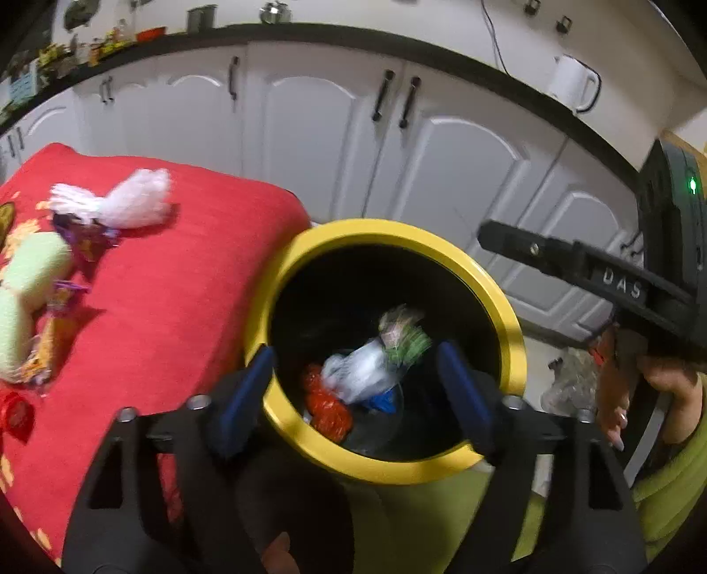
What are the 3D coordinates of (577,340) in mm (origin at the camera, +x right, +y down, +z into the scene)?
(931, 248, 827)

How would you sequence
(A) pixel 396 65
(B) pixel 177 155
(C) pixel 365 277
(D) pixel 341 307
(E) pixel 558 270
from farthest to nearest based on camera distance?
(B) pixel 177 155 > (A) pixel 396 65 > (D) pixel 341 307 > (C) pixel 365 277 > (E) pixel 558 270

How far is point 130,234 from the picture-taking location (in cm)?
16.0

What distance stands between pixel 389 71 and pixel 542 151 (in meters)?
0.381

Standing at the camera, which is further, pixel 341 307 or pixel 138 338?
pixel 341 307

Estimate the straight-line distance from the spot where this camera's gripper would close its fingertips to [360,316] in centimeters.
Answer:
27.3

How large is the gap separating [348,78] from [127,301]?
1.945 ft

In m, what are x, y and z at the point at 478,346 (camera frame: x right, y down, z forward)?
(0.148, 0.077, 0.291)

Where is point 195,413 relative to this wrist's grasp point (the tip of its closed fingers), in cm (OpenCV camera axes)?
(-4.9, 0.7, -6.3)

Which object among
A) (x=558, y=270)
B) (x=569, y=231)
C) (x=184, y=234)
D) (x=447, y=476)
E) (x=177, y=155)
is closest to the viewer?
(x=558, y=270)

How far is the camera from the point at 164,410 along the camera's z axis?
10.6 cm

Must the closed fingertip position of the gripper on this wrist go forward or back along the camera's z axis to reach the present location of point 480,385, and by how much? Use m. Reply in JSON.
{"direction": "back", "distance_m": 0.041}

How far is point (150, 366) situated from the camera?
11.4 centimetres

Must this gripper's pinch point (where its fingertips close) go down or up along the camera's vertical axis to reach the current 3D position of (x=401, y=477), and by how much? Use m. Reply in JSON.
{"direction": "down", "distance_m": 0.098}

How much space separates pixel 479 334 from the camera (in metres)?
0.292

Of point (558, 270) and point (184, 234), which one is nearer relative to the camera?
point (558, 270)

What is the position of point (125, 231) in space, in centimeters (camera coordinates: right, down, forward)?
(-18.5, -4.1, 16.1)

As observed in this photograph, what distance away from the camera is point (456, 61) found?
0.377m

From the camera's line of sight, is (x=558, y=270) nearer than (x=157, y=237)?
Yes

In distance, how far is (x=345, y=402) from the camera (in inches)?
15.31

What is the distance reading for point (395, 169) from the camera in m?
0.619

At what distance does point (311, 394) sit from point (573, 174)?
73.2 centimetres

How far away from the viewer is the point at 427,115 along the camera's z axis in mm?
498

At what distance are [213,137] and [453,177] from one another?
69.7 cm

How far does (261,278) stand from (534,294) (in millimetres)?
859

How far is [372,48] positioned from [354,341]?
581 mm

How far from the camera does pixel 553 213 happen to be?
54.5cm
